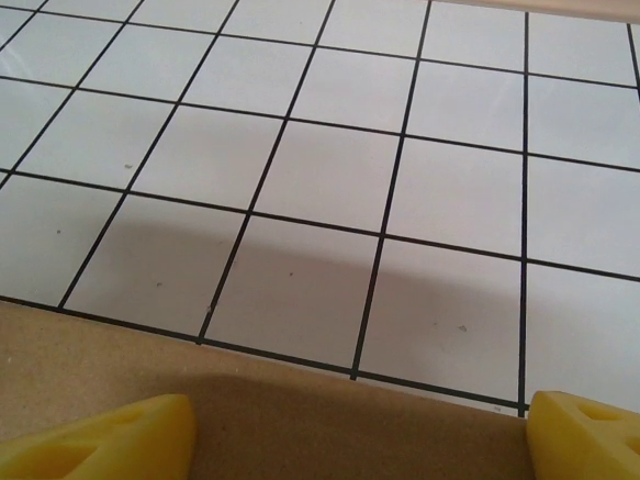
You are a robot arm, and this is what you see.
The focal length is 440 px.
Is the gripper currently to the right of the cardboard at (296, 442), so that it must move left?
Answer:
yep
